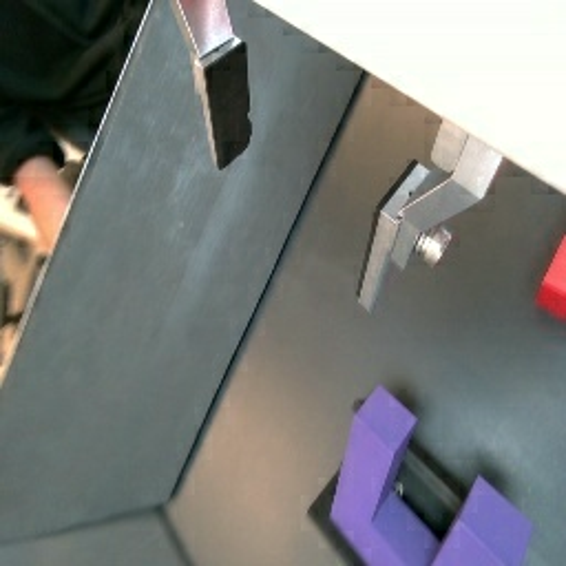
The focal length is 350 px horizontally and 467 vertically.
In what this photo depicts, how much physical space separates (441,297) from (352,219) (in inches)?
4.04

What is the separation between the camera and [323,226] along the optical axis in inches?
14.45

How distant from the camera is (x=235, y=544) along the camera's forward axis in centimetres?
35.4

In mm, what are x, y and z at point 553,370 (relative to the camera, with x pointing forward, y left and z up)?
(249, -202, -48)

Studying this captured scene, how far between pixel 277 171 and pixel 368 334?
0.522 ft

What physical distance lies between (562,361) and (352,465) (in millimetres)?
163

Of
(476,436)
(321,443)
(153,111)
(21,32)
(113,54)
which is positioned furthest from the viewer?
(113,54)

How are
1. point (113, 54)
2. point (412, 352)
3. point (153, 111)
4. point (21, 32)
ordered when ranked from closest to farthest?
point (412, 352)
point (153, 111)
point (21, 32)
point (113, 54)

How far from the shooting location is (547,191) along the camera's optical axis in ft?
0.886

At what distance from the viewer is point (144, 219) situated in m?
0.363

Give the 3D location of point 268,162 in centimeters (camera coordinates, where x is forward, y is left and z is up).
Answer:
(36.8, 0.9, 9.6)

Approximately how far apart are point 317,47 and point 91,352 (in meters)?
0.344

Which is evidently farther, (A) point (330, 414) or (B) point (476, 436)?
(A) point (330, 414)

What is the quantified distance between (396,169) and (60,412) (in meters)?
0.405

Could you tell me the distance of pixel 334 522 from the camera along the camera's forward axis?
278 millimetres

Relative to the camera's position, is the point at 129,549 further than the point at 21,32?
No

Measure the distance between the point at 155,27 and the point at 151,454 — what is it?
1.127ft

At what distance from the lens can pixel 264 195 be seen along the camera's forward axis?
0.372 m

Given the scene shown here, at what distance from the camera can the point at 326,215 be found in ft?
1.208

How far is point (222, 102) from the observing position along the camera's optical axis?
147 mm

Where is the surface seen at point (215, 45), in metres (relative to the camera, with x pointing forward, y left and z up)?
(0.138, 0.025, 0.071)

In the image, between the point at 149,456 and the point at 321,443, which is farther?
the point at 149,456

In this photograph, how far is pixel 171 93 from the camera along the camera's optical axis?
35.1 cm
